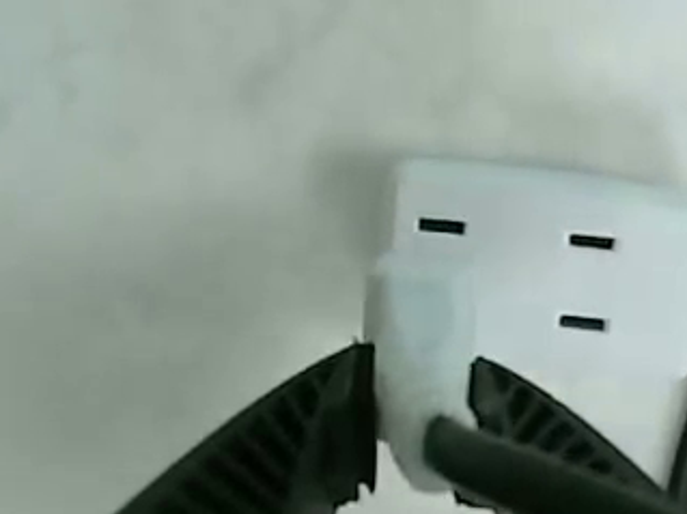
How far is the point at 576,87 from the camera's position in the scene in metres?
0.148

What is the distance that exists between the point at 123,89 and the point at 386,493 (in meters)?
0.078

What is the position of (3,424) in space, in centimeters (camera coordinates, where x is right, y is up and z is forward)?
(-5.6, -2.8, 16.9)

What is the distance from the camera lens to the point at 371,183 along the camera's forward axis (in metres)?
0.155

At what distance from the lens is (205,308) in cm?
16.2

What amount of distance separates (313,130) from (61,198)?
42 mm

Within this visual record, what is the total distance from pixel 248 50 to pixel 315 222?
2.9 centimetres

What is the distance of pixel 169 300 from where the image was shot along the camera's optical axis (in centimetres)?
16.2

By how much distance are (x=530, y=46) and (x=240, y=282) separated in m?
0.060

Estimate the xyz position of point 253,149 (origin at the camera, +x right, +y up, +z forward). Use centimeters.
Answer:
(-1.4, 1.7, 15.6)

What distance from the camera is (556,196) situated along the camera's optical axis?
0.468ft

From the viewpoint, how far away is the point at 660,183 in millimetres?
149

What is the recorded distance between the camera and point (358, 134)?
15.4 cm

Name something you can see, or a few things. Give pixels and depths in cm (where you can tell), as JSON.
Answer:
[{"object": "table", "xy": [78, 9], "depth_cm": 15.6}, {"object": "white plug", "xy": [408, 362]}, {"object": "white socket", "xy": [565, 267], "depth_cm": 14.4}]

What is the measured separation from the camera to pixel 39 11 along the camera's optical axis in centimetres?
15.7
